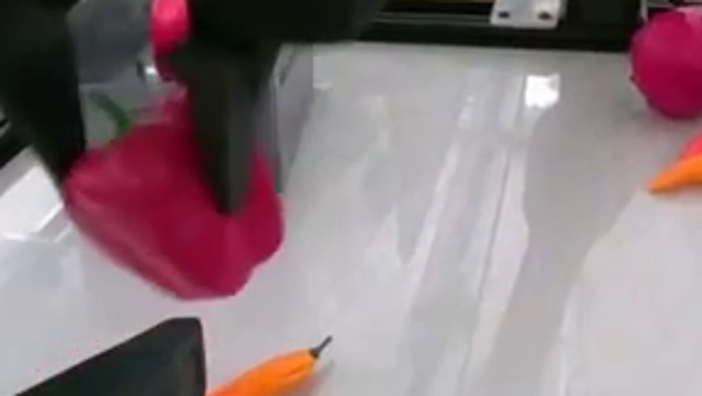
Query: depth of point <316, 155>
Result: 50.9 cm
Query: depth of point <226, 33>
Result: 22.5 cm
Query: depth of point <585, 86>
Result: 55.8 cm
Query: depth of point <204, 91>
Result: 23.8 cm
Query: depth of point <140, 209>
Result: 26.8 cm
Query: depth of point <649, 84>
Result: 49.6 cm
